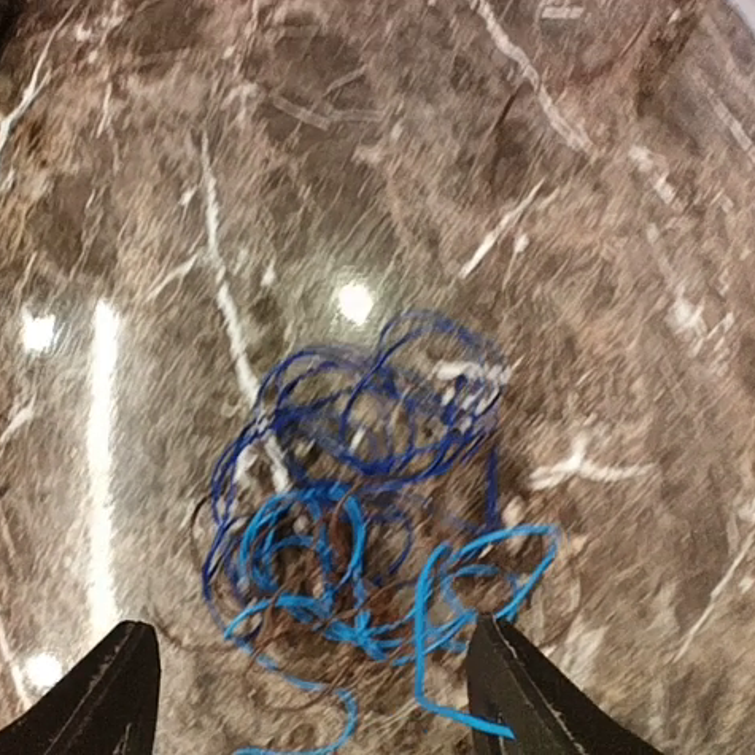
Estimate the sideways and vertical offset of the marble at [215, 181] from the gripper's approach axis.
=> Left: 0.056 metres, then up: 0.059 metres.
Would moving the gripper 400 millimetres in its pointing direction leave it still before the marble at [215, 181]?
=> No.
